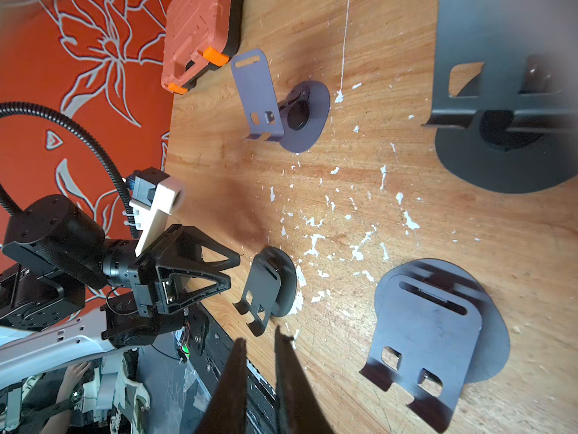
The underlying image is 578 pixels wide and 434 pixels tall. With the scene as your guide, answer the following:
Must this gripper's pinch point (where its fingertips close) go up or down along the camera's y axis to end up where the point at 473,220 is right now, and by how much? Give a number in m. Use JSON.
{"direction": "up", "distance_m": 0.046}

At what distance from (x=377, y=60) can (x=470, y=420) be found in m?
0.286

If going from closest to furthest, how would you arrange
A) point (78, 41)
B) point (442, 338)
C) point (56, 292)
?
point (442, 338) < point (56, 292) < point (78, 41)

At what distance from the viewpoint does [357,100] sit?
0.262 m

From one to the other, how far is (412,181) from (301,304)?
0.568 feet

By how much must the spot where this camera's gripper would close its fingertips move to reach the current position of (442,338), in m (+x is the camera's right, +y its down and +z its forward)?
(0.117, 0.030, 0.091)

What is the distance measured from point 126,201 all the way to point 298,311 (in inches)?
8.87

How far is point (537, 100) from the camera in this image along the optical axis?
12.7 centimetres

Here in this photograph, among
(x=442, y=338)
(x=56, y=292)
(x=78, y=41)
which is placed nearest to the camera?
(x=442, y=338)

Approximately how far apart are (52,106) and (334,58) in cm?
65.3

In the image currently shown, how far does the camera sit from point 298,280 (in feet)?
0.990

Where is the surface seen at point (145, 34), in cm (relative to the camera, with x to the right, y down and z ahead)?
(-39.4, -46.7, 61.3)

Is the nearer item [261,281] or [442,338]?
[442,338]

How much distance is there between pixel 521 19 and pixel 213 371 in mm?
509

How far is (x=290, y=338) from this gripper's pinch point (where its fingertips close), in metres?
0.231

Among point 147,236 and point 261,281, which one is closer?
point 147,236

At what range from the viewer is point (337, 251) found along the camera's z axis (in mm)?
268

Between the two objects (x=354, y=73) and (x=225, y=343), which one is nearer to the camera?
(x=354, y=73)

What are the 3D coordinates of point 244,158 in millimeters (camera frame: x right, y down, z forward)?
(-75, -91, 395)

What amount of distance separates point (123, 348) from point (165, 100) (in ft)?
2.009

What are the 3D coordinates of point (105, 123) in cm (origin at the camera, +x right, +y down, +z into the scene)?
(-48.8, -23.2, 58.6)

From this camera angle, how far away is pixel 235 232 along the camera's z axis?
400mm

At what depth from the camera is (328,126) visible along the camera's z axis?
0.285 metres

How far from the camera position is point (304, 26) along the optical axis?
1.047 feet

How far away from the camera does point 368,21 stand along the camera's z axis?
0.258 meters

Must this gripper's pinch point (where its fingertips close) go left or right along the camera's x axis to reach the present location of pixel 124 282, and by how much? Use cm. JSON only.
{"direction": "left", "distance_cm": 18.1}

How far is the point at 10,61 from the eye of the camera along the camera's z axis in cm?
44.3
